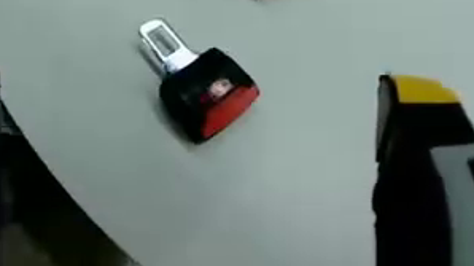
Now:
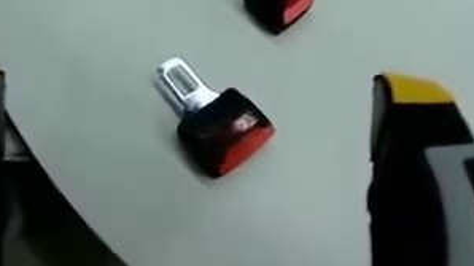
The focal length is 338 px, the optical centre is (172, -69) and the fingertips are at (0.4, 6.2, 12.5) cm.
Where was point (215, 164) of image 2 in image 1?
[198, 128]
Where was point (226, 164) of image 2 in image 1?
[210, 128]
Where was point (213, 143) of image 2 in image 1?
[195, 106]
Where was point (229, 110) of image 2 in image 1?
[210, 72]
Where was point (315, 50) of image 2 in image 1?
[300, 11]
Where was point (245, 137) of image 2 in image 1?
[226, 101]
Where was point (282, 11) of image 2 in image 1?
out of view
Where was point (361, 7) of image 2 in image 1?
out of view
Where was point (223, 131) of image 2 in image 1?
[202, 94]
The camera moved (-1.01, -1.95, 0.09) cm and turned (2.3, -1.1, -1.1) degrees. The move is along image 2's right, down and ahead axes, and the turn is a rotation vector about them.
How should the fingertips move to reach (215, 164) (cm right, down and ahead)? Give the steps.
Match in image 1: (198, 128)
Lens distortion: too large to triangulate
Depth ≈ 16.9 cm
Right of the camera ≈ 2.6 cm
Down from the camera ≈ 14.2 cm
Offset = (right, down, depth) - fingertips = (2.6, 14.2, 16.9) - (0.4, 6.2, 12.5) = (2.2, 8.0, 4.4) cm
Between the fingers? no
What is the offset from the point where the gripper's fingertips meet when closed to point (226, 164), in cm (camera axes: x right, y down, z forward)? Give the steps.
Match in image 1: (210, 128)
Lens distortion: too large to triangulate
Depth ≈ 16.9 cm
Right of the camera ≈ 3.3 cm
Down from the camera ≈ 14.3 cm
Offset = (right, down, depth) - fingertips = (3.3, 14.3, 16.9) - (0.4, 6.2, 12.5) = (2.9, 8.1, 4.4) cm
Between the fingers? no
